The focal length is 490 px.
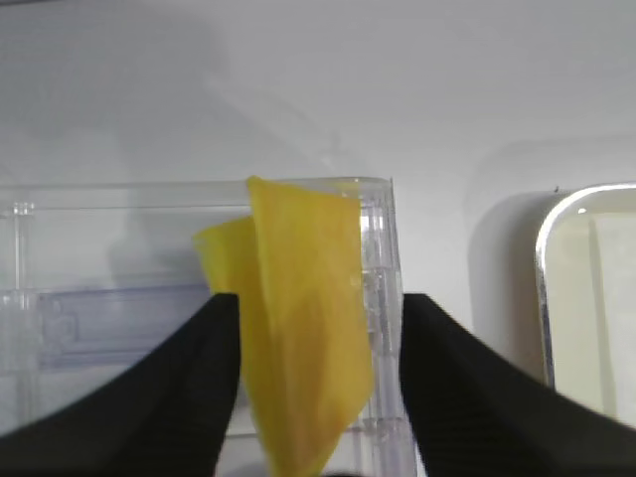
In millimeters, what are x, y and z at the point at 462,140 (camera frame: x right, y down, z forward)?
(65, -34, 221)

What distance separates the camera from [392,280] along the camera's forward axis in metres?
0.22

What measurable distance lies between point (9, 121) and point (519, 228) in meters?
0.25

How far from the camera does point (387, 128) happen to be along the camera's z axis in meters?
0.22

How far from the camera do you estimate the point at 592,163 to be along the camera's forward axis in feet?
0.71

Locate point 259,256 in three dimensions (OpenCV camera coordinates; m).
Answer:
(-0.017, 0.012, 0.136)

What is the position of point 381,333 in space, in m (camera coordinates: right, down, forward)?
(0.028, 0.053, 0.220)

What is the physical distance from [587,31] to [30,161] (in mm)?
265

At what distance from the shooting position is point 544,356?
20.6 centimetres

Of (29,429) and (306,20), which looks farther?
(306,20)

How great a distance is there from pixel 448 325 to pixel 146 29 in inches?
8.15

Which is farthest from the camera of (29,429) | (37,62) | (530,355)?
(37,62)

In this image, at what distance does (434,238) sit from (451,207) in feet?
0.05

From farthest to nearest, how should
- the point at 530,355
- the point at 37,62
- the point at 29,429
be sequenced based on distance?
the point at 37,62, the point at 530,355, the point at 29,429

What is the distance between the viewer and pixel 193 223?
0.752 ft

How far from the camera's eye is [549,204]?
21.7 centimetres

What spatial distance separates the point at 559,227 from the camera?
0.21 m

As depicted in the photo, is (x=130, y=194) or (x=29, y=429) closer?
(x=29, y=429)

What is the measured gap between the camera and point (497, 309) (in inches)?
8.54

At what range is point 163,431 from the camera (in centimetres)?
6.5

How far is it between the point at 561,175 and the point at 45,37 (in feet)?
0.82

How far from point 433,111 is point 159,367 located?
17.7cm

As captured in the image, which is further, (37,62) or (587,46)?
(37,62)
